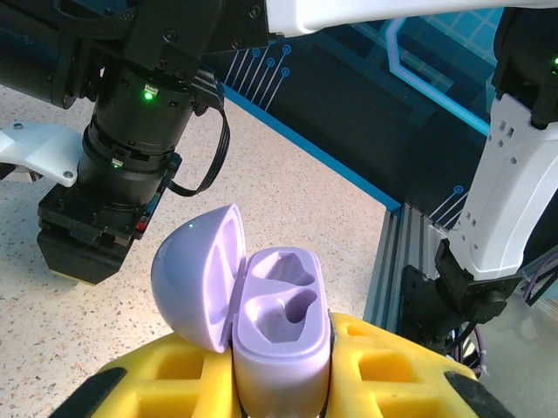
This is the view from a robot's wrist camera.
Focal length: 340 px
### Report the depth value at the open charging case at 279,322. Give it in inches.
3.0 inches

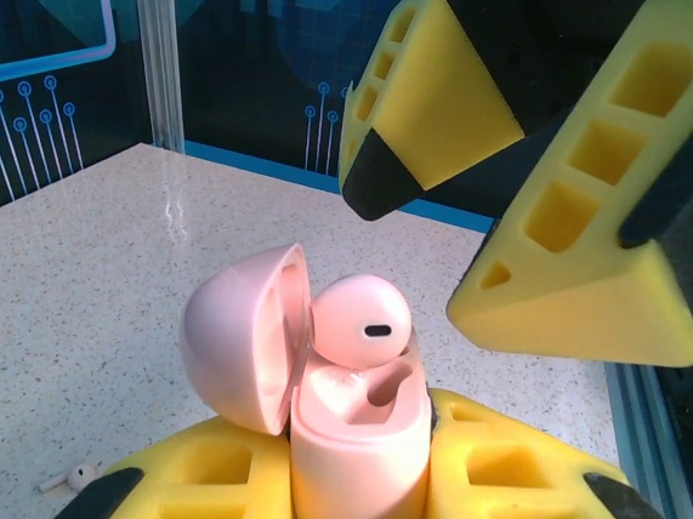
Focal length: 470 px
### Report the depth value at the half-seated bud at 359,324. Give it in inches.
2.9 inches

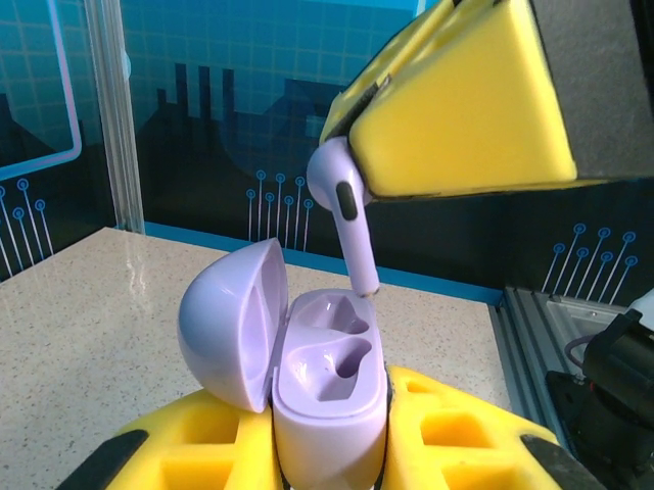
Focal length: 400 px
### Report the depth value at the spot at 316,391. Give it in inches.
3.0 inches

